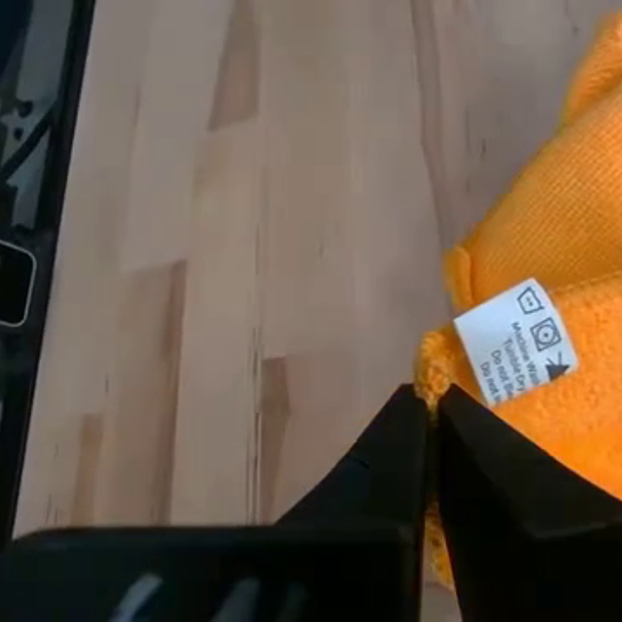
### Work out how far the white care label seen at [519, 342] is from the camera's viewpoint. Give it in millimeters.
113

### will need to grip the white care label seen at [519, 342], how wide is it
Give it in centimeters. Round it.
2

